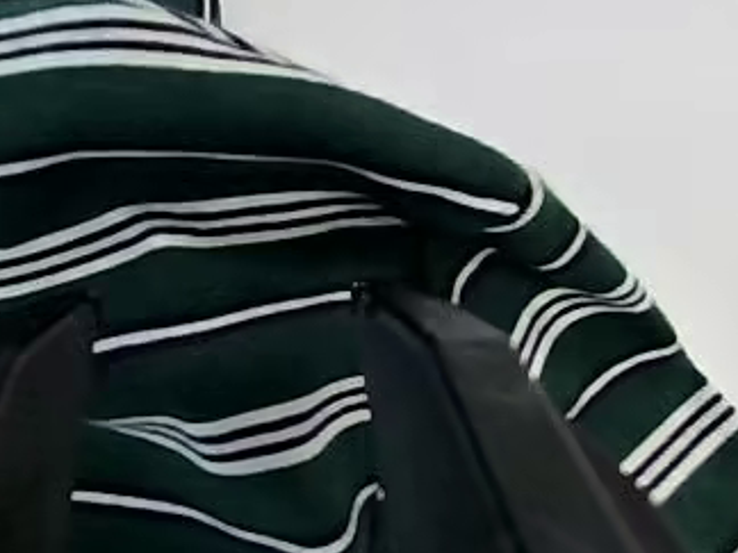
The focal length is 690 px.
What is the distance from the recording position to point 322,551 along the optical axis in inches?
5.76

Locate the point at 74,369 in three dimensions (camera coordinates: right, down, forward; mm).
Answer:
(-38, 12, 87)

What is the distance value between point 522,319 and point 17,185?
111 mm

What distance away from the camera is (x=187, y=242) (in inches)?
5.55

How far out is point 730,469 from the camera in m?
0.17

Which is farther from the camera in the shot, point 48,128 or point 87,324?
point 48,128

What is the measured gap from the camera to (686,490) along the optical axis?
0.535 feet

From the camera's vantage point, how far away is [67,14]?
120mm

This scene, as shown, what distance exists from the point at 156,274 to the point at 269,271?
2.4 cm

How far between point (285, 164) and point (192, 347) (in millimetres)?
45

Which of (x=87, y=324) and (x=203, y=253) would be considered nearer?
(x=87, y=324)

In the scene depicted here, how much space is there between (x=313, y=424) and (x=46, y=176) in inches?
2.97

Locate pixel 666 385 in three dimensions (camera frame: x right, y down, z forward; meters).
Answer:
(0.064, 0.023, 0.169)

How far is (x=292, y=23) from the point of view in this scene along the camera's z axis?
0.20 metres

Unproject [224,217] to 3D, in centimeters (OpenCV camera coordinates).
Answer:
(-3.0, -1.2, 14.1)

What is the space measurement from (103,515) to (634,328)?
0.12m

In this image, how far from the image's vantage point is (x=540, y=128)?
189 millimetres

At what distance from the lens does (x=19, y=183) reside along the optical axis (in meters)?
0.13

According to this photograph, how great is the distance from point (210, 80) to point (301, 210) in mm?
33

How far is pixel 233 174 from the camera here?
0.14 meters
